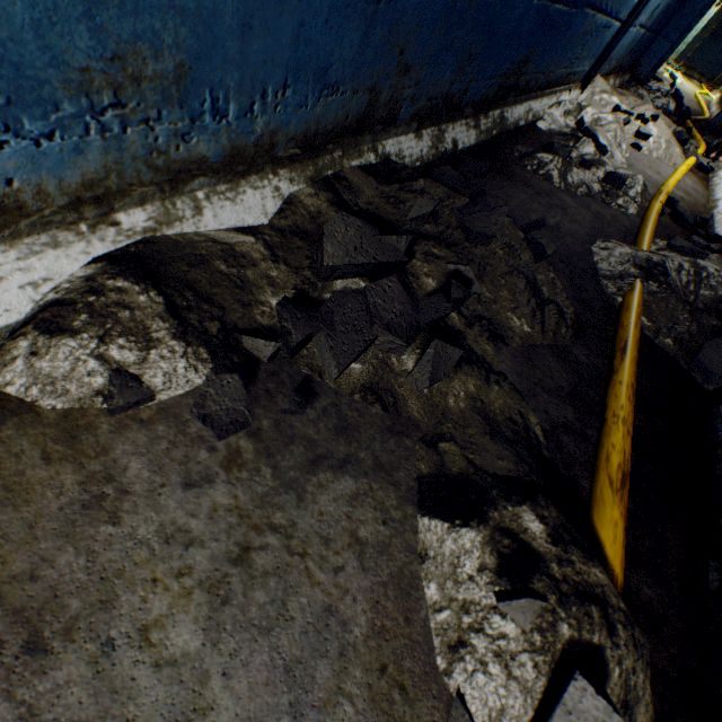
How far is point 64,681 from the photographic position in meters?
0.48

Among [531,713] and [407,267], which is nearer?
[531,713]

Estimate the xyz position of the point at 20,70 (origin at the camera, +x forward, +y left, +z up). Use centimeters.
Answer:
(51, 48, 41)

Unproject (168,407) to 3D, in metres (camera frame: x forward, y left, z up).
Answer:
(0.71, 0.38, -0.09)

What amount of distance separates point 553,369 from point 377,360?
0.65m

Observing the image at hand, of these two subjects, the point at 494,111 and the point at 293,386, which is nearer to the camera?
the point at 293,386

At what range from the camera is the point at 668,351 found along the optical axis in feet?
4.98

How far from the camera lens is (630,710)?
664 mm

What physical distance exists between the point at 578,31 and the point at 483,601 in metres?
3.21

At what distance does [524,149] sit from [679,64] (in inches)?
635

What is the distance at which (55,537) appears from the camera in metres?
0.55

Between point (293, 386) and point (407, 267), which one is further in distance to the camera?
point (407, 267)

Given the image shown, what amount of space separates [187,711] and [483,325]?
1.09 meters

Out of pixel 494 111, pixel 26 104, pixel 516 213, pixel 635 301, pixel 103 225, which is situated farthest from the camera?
pixel 494 111

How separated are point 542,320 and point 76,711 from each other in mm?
1411

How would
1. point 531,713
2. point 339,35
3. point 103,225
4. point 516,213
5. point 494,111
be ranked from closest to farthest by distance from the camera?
point 531,713, point 103,225, point 339,35, point 516,213, point 494,111

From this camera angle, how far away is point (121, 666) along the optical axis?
50cm

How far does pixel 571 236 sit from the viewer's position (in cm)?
182

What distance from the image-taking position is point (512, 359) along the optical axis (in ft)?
3.76

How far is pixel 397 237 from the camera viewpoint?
102 cm

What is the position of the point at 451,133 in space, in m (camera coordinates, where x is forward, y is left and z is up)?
(1.74, -0.44, 1.10)

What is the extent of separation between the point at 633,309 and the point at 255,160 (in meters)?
1.53

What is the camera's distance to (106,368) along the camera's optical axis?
2.17ft
